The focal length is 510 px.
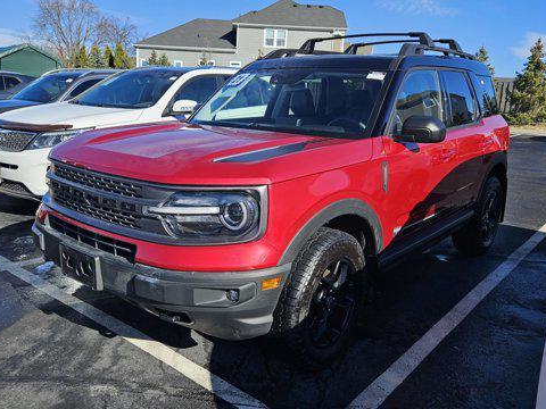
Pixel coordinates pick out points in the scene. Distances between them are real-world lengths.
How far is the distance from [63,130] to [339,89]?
11.2ft

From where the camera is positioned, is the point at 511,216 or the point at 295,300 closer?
the point at 295,300

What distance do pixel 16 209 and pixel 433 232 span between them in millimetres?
5108

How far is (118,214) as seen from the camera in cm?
270

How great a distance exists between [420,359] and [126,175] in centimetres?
215

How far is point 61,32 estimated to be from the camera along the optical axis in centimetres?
5349

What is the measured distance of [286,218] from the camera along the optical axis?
257cm

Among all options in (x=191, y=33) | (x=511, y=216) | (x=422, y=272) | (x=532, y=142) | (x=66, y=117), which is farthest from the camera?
(x=191, y=33)

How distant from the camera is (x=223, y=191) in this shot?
2.49 meters

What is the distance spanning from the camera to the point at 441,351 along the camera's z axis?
11.3 ft

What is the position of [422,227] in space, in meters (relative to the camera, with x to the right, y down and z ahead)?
(1.15, 0.18, 4.03)

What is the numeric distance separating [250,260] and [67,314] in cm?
191

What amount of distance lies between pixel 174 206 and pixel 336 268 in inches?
42.5

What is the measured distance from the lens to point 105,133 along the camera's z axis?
3.39 meters

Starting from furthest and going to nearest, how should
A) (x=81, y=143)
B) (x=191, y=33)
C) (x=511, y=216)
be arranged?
(x=191, y=33) > (x=511, y=216) > (x=81, y=143)

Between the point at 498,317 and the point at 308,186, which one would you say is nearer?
the point at 308,186

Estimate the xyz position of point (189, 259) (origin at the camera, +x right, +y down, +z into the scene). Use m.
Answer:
(-0.40, 0.27, 2.44)

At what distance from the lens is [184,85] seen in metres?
6.81

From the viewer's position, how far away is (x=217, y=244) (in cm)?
246

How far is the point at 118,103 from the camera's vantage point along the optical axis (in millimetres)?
6689

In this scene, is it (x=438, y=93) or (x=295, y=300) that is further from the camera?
(x=438, y=93)

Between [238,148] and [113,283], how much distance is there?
39.8 inches

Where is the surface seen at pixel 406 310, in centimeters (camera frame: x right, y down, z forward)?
(103, 83, 405)
